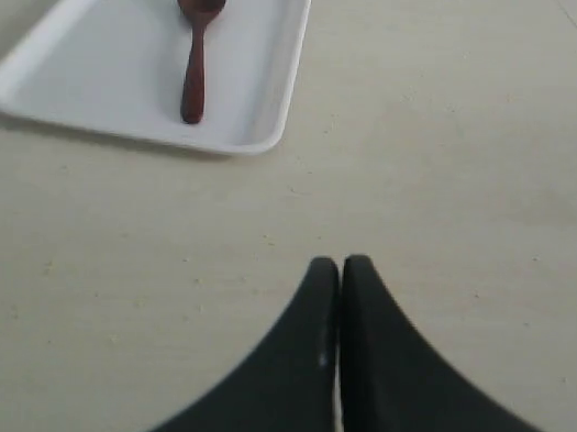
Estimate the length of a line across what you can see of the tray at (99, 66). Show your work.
Actual span ≈ 19.7 cm
Edge pixels: (39, 24), (295, 73)
Span in the image = √((295 - 39)² + (73 - 24)²) = 261 px
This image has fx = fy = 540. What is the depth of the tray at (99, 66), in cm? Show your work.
Depth = focal length · actual span / span in the image = 540 · 19.7 / 261 = 40.8 cm
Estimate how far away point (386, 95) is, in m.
0.453
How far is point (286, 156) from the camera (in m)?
0.374
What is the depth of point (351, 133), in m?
0.406
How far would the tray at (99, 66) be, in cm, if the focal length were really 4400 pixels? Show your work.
Depth = focal length · actual span / span in the image = 4400 · 19.7 / 261 = 332.1 cm
